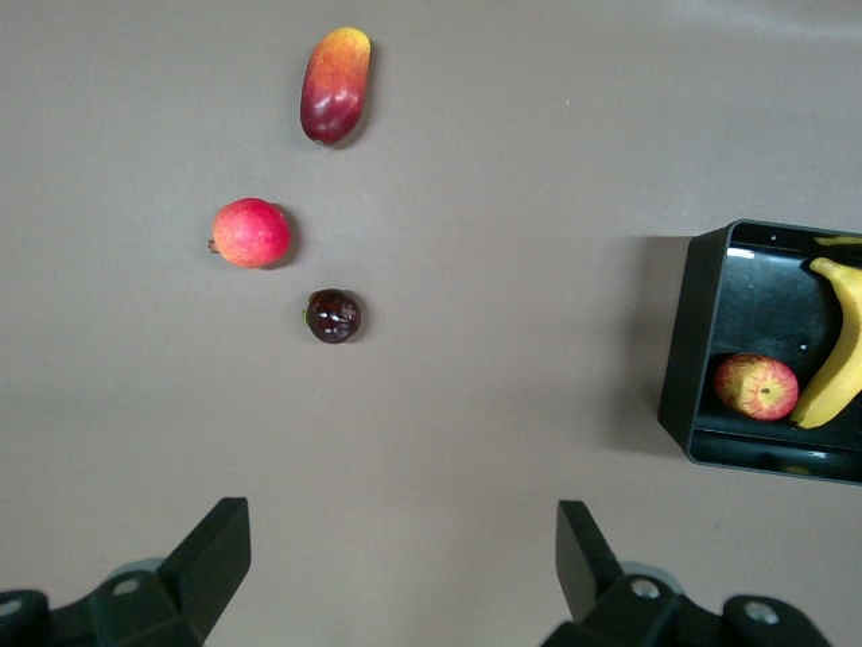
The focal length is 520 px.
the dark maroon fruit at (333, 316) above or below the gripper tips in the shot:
above
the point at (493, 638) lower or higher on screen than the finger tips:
lower
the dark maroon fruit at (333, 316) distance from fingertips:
417 mm
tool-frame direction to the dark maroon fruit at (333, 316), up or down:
up
